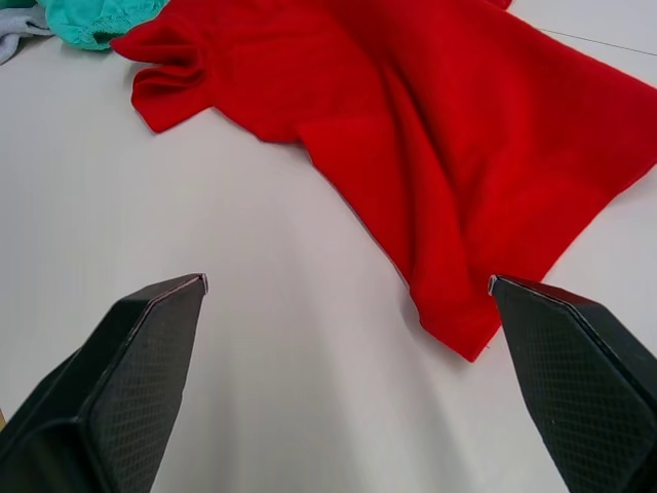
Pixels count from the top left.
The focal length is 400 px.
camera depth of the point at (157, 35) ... 0.313 m.
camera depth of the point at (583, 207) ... 0.181 m.
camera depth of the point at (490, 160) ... 0.202 m.
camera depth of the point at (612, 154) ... 0.189 m.
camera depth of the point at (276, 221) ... 0.215 m.
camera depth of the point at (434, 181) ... 0.200 m.
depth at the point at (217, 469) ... 0.148 m.
